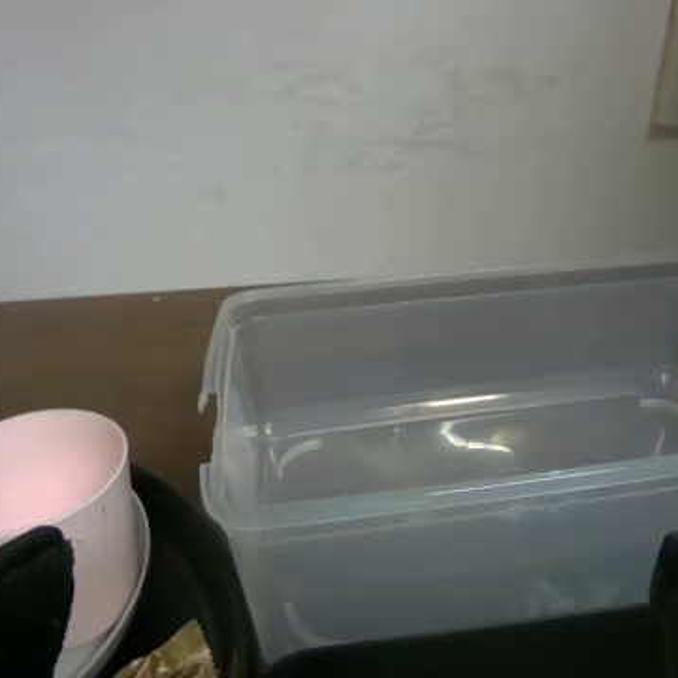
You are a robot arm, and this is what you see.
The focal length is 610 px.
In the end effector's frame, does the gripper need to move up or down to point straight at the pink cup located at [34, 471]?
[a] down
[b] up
a
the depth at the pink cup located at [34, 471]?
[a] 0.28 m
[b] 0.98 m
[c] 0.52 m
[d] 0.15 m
a
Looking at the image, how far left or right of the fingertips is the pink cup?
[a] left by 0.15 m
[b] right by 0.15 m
a
